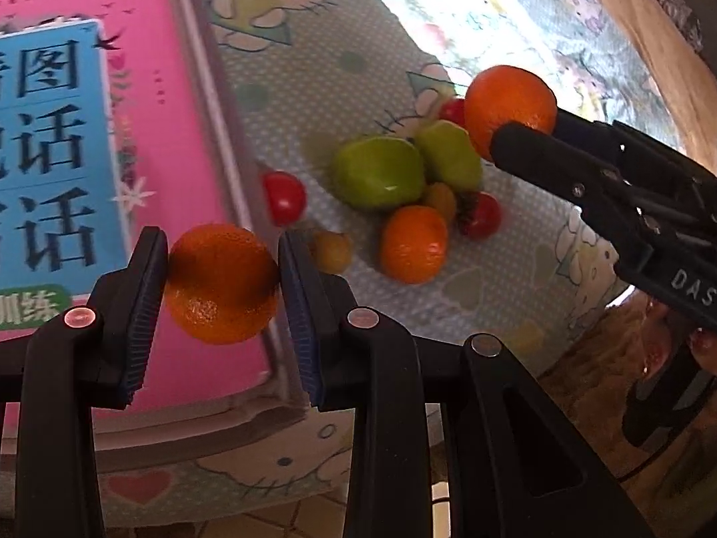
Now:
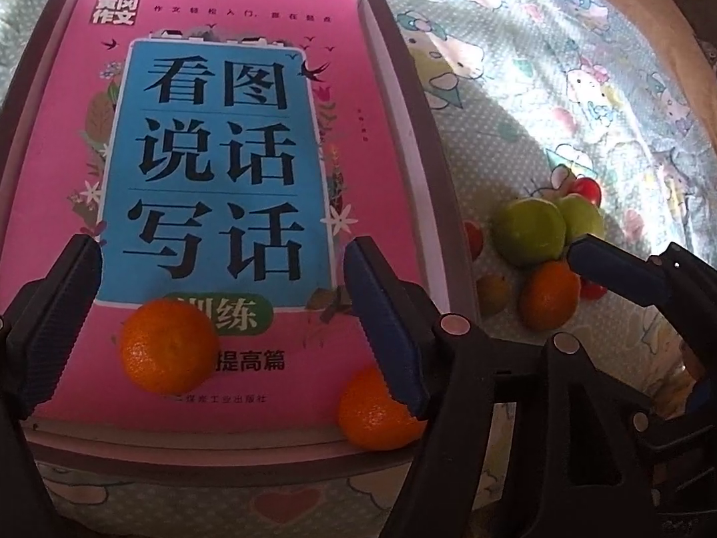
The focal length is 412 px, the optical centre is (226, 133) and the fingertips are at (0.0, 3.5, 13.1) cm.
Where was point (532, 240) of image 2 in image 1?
[377, 183]
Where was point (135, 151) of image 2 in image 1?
out of view
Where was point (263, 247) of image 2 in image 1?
[55, 237]
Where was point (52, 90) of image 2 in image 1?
out of view
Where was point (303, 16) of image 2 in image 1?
out of view
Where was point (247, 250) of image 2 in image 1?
[40, 242]
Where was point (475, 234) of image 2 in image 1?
[293, 187]
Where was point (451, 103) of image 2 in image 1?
[276, 42]
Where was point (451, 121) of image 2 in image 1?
[275, 62]
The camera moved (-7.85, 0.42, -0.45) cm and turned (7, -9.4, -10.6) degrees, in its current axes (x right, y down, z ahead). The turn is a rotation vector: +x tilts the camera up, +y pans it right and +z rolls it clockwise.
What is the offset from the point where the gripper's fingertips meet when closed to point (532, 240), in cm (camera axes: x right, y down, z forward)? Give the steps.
In image 1: (377, 183)
Lens distortion: too large to triangulate
Estimated depth ≈ 18.4 cm
Right of the camera ≈ 17.7 cm
Down from the camera ≈ 6.1 cm
From the fingertips = (right, down, depth) - fingertips = (17.7, 6.1, 18.4) - (0.0, 3.5, 13.1) = (17.7, 2.6, 5.3) cm
Between the fingers? no
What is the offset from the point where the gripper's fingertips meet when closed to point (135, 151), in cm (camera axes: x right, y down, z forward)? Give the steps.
In image 1: out of view, so can't triangulate
Estimated depth ≈ 21.4 cm
Right of the camera = (x - centre x) * depth / focal length = (135 - 226) * 21.4 / 412 = -4.7 cm
Down from the camera = (y - centre y) * depth / focal length = (151 - 133) * 21.4 / 412 = 0.9 cm
From the fingertips = (right, down, depth) - fingertips = (-4.7, 0.9, 21.4) - (0.0, 3.5, 13.1) = (-4.7, -2.6, 8.3) cm
Between the fingers? no
